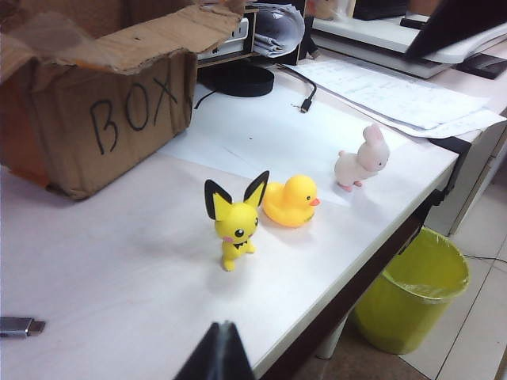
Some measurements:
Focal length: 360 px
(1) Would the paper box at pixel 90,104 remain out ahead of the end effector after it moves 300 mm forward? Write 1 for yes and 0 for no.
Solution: 0
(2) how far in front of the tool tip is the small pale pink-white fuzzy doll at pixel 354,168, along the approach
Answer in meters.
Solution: 0.254 m.
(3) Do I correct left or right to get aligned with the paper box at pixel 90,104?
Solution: Left.
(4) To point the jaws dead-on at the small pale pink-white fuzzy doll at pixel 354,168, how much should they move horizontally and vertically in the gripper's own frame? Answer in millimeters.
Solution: Right by 99 mm and down by 71 mm.
